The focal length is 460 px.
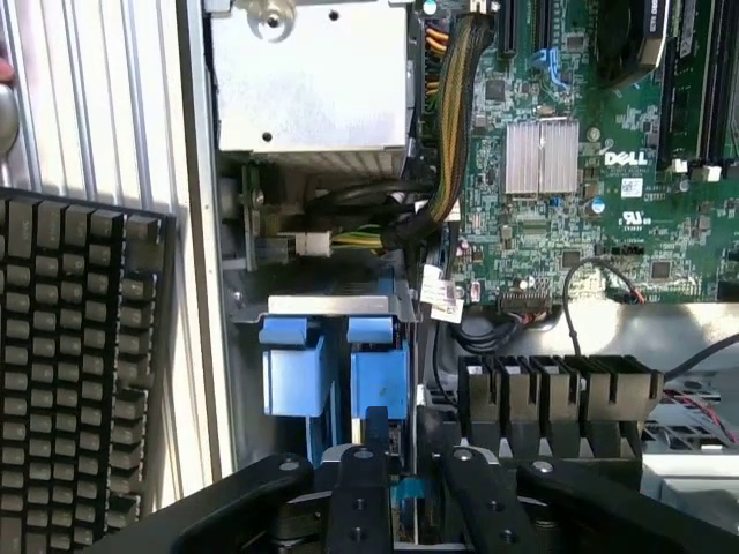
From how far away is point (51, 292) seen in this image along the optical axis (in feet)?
1.003

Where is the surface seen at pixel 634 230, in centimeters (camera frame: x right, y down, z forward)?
(17.2, -3.4, 29.2)

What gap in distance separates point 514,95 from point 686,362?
0.199 m

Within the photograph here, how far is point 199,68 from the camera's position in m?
0.145

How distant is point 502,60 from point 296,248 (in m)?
0.187

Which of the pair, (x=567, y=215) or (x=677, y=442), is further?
(x=567, y=215)

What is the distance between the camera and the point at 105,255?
0.977 feet

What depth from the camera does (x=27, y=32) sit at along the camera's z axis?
0.314m

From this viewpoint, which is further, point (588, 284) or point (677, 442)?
point (588, 284)

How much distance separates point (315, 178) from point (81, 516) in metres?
0.311

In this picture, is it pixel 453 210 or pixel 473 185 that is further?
pixel 473 185

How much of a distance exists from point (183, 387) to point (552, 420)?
26.7cm

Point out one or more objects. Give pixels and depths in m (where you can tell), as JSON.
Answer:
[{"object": "dark keyboard", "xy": [69, 369], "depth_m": 0.315}, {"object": "disk", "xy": [398, 491]}, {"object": "ribbed silver heatsink", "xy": [544, 156], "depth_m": 0.280}]

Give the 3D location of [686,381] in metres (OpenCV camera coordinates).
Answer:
(0.225, 0.070, 0.318)

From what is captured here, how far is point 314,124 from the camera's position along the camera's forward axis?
5.87 inches

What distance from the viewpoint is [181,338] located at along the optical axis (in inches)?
13.58

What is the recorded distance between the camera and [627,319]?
313 mm

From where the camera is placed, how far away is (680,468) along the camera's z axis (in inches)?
9.17
